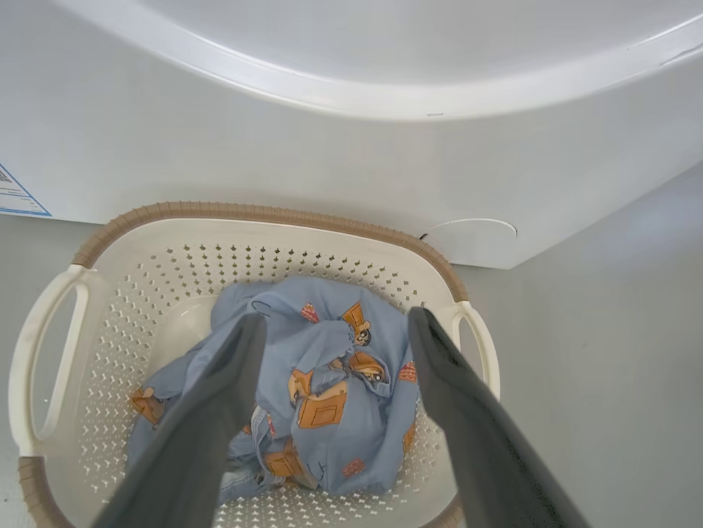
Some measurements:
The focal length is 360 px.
**Question:** What is the depth value of the point at column 72, row 171?
[A] 15 centimeters
[B] 26 centimeters
**Answer:** B

**Question:** Quick one: depth of the point at column 63, row 228?
[A] 35 centimeters
[B] 65 centimeters
**Answer:** A

**Question:** Estimate the camera's range to the point at column 207, row 193.
[A] 16 centimeters
[B] 29 centimeters
[C] 51 centimeters
**Answer:** B

